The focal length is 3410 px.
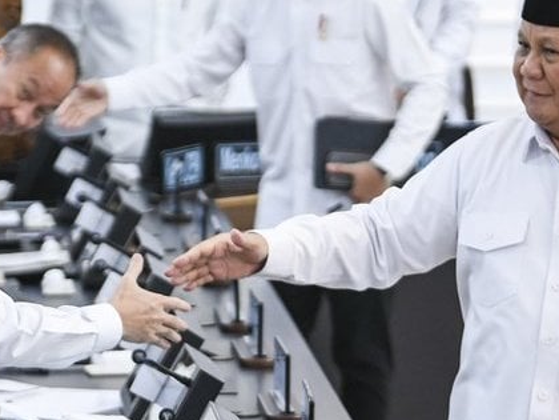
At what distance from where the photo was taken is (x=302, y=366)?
6370mm

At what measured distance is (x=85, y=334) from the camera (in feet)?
18.5

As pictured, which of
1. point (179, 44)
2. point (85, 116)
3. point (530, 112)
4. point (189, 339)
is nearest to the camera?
point (530, 112)

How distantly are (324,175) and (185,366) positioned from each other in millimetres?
3117

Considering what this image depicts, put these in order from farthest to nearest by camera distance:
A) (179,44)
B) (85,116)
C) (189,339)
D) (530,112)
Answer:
(179,44) → (85,116) → (189,339) → (530,112)

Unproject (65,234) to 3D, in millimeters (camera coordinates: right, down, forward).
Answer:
(-537, 60, 8565)

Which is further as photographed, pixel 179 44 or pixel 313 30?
pixel 179 44

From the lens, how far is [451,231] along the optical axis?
5.57 metres

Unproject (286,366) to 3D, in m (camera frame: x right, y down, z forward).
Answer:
(0.01, 0.27, 5.89)

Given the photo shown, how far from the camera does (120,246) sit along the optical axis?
310 inches

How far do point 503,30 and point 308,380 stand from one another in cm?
789

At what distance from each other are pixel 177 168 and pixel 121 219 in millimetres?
1076

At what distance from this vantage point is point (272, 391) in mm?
6179

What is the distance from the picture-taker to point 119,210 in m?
8.14

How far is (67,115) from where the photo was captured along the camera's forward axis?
8592mm

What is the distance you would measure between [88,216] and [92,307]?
7.96ft

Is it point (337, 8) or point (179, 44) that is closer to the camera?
point (337, 8)

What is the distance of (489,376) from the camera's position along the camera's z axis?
528 centimetres

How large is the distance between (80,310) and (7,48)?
7.84 ft

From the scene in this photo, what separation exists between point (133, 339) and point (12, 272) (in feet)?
6.45

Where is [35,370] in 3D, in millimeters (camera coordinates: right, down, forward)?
(-461, 302, 6430)

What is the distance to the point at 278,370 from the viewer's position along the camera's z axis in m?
6.00

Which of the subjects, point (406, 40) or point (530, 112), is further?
point (406, 40)
